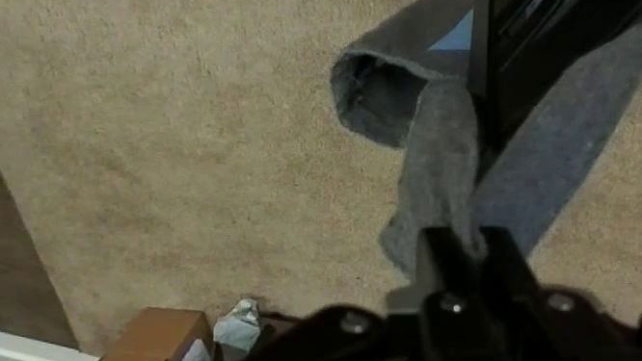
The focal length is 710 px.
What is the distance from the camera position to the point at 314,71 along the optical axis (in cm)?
138.0

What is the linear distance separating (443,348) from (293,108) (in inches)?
53.11

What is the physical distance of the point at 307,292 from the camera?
68.13 inches

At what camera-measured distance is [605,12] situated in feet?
1.01

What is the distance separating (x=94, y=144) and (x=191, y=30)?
0.46m

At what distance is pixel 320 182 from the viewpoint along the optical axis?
152.4cm

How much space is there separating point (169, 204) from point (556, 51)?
149.8 centimetres

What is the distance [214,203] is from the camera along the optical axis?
1.68 m

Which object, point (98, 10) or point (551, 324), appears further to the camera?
point (98, 10)

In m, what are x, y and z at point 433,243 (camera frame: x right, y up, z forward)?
(0.025, -0.014, 0.157)

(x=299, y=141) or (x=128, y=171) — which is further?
(x=128, y=171)

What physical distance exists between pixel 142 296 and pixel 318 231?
0.66 meters

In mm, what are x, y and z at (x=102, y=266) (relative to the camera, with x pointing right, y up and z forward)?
(-608, -241, 1983)

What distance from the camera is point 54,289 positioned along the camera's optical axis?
2.13 m

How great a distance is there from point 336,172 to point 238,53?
31.6 cm

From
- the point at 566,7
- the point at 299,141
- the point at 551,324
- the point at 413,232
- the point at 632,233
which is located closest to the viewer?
the point at 551,324

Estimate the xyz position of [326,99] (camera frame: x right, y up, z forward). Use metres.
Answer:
(0.011, 0.159, 1.403)

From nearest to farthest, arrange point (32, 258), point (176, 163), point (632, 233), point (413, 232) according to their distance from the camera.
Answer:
point (413, 232), point (632, 233), point (176, 163), point (32, 258)

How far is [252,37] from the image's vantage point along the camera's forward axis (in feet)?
4.56

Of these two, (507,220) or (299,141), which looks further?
(299,141)

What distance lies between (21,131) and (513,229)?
5.955 feet

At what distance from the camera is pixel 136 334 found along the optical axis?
6.166 feet

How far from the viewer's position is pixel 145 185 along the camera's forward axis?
5.695 feet
